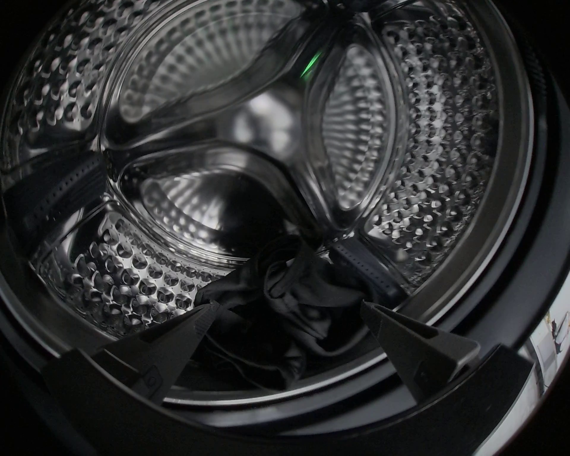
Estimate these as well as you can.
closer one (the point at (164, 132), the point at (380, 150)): point at (164, 132)
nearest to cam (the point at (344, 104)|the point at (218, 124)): point at (218, 124)
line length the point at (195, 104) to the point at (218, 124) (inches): 1.6
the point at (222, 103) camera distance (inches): 5.6
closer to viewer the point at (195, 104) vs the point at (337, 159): point at (195, 104)
